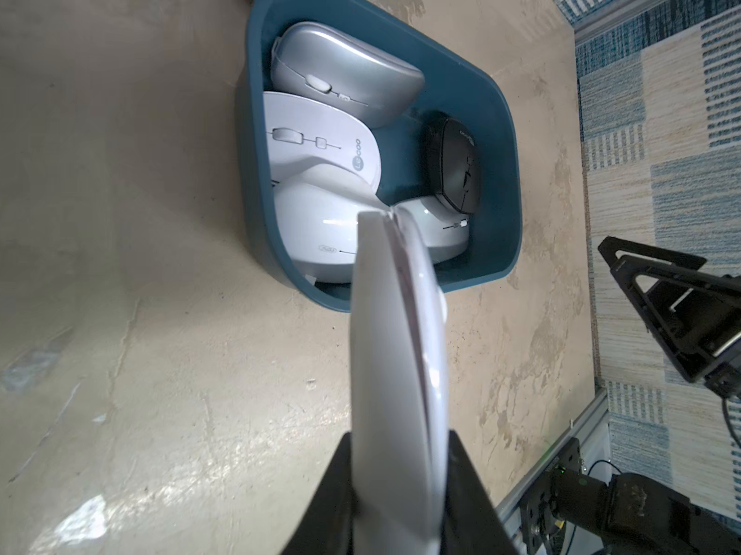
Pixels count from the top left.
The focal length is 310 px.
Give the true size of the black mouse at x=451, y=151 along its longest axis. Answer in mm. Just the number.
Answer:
84
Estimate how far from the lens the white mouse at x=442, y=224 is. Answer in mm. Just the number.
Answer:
273
